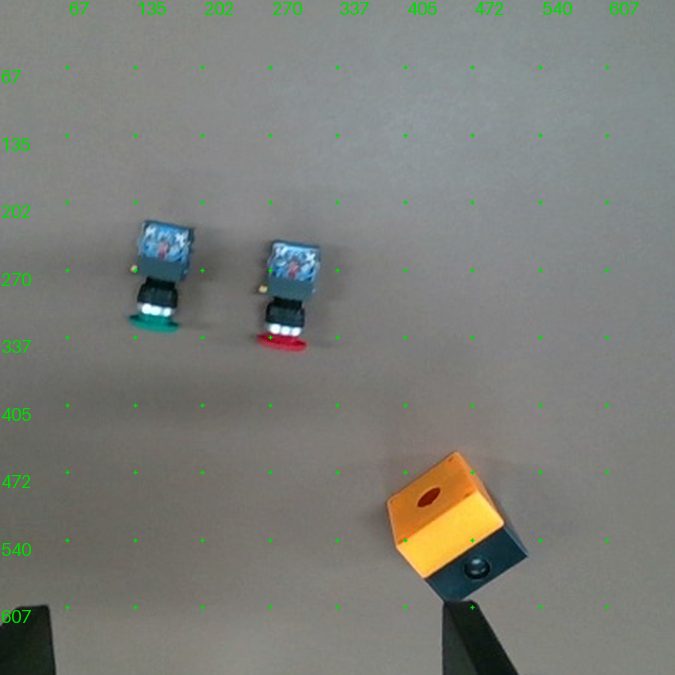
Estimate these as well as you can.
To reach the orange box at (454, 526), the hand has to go right.
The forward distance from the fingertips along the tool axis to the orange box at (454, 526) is 29.8 cm.
